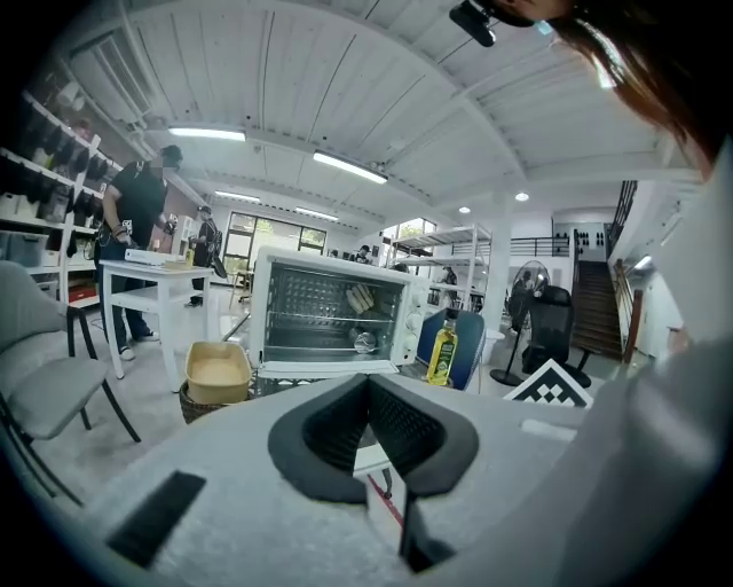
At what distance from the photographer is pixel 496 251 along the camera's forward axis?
218.3cm

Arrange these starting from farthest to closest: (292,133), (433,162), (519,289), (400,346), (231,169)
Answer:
1. (231,169)
2. (433,162)
3. (292,133)
4. (519,289)
5. (400,346)

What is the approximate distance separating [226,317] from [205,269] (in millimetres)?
1677

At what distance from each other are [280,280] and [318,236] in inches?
179.29

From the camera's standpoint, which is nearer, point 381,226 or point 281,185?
point 281,185

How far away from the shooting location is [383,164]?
2.636 m

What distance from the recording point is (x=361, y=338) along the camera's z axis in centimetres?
51.2

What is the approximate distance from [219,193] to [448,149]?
4935mm

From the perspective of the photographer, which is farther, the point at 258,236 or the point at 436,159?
the point at 258,236

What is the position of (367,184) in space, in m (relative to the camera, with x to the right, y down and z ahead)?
(0.019, -2.203, 3.363)

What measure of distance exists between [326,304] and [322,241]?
451.6 cm

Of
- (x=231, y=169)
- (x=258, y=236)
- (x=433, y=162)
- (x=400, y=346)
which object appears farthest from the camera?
(x=258, y=236)

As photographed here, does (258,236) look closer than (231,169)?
No

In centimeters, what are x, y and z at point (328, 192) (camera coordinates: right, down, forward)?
(-93.9, -235.6, 390.5)

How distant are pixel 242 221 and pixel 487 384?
6.237 metres

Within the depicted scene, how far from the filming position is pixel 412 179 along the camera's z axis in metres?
2.909

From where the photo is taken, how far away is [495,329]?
211.8 cm

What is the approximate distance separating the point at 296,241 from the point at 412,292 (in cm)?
477.2

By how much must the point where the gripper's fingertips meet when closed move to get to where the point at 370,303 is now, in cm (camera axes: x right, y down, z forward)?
(0.6, -0.2, 44.5)

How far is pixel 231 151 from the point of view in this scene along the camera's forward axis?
2.213 meters

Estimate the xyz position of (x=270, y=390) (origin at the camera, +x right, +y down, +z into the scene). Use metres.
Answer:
(-0.192, 0.208, 0.292)

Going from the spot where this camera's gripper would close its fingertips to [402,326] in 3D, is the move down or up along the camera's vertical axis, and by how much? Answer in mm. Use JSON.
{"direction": "down", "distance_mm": 49}

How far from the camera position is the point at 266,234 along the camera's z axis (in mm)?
4248

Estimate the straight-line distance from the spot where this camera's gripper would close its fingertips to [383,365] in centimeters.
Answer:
35.4

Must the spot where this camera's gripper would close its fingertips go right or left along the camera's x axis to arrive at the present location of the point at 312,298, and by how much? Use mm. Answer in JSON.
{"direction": "left", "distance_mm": 196}

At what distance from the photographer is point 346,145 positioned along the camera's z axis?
7.319 feet

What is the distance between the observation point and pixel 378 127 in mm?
1818
